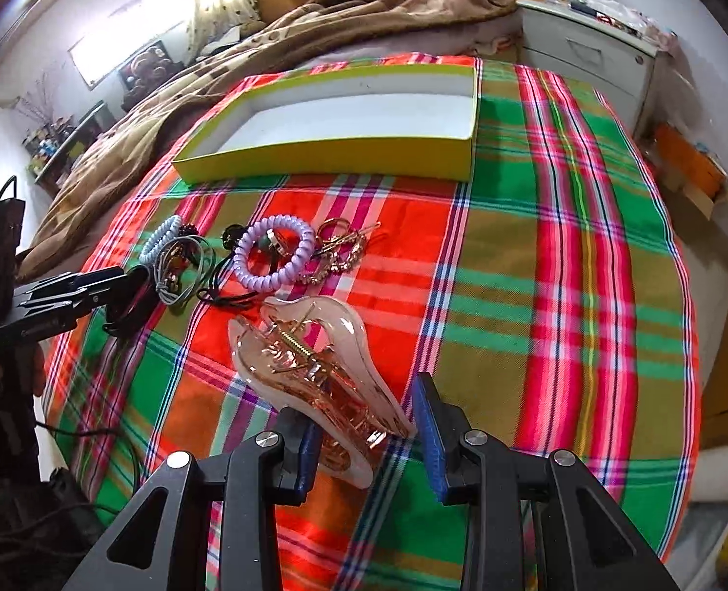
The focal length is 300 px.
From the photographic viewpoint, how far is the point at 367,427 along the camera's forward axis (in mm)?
106

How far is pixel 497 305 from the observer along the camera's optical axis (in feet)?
0.448

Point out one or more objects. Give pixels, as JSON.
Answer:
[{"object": "paper roll", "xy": [727, 466]}, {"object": "gold chain", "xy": [341, 262]}]

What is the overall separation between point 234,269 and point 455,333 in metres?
0.129

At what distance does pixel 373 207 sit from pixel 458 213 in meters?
0.052

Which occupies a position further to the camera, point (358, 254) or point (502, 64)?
point (502, 64)

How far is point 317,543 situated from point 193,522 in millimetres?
76

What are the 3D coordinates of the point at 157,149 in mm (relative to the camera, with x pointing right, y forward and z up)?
(-420, 453, 302)

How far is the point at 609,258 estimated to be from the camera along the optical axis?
0.132 m

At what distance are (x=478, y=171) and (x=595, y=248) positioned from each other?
92 millimetres

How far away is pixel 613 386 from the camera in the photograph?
102 mm

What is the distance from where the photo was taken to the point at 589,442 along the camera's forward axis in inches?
3.69

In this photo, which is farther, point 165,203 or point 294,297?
point 165,203

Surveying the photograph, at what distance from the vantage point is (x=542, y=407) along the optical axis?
4.26 inches

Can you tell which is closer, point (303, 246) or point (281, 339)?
point (281, 339)

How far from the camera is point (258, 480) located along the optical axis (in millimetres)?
60

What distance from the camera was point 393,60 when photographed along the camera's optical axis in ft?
1.017

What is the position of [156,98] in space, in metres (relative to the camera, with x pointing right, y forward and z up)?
(-0.932, 0.883, 0.894)
